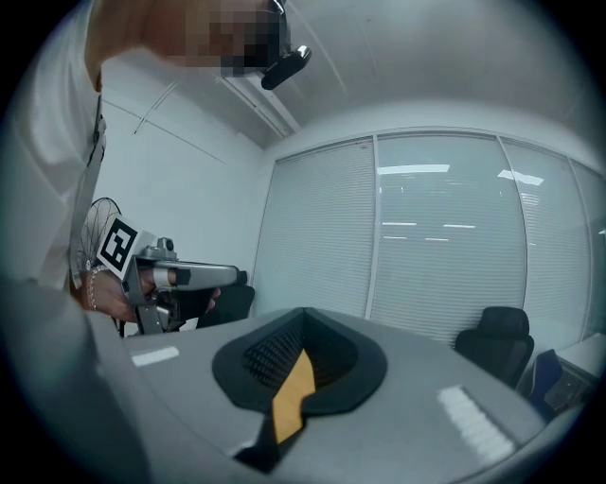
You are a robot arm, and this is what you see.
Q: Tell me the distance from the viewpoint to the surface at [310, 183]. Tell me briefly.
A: It's roughly 1.2 metres from the lens.
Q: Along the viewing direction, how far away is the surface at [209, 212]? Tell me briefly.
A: I'd say 1.2 metres.
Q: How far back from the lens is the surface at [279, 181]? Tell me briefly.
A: About 1.4 metres from the camera.
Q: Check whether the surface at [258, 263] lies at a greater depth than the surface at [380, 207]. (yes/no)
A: Yes
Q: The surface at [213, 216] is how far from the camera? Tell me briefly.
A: Around 1.3 metres.
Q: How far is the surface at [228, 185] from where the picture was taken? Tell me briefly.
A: About 1.4 metres from the camera.
